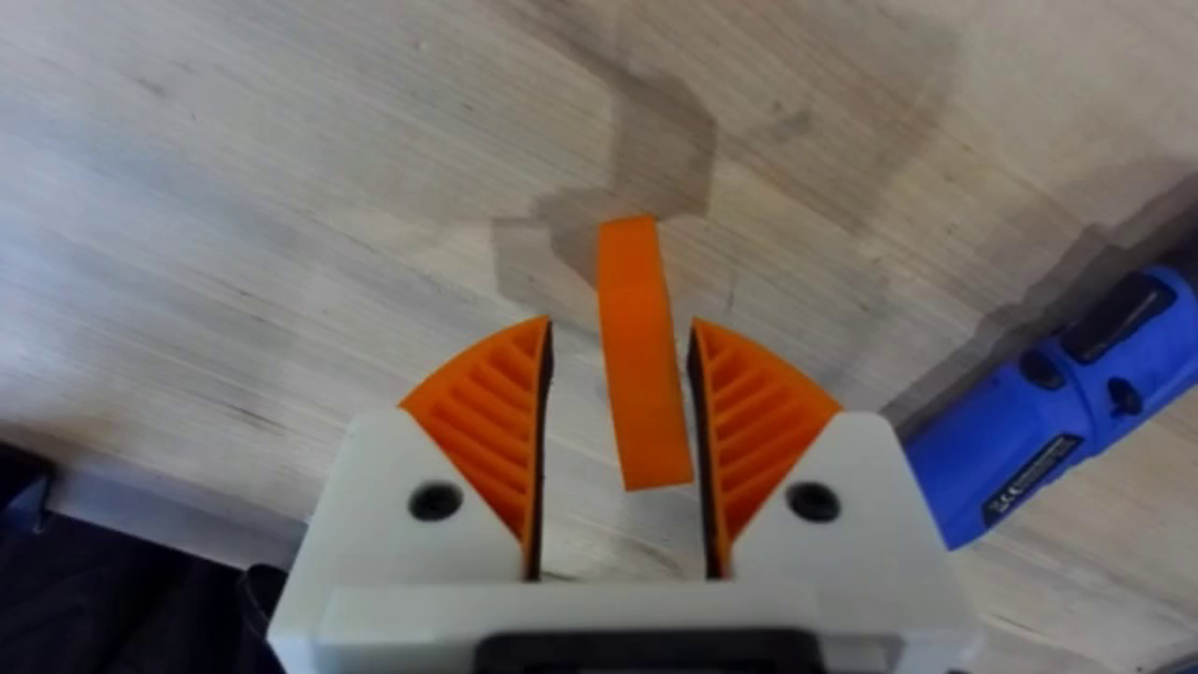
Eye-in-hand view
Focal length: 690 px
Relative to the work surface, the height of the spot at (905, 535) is 16.2 centimeters.
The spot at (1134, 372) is 3.6 centimeters above the work surface.
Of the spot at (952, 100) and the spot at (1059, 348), the spot at (1059, 348) is higher.
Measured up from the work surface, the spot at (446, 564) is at 16.6 centimeters.
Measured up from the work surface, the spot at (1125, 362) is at 3.4 centimeters.
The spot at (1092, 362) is 3.1 centimeters above the work surface.
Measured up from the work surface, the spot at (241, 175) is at 0.0 centimeters.
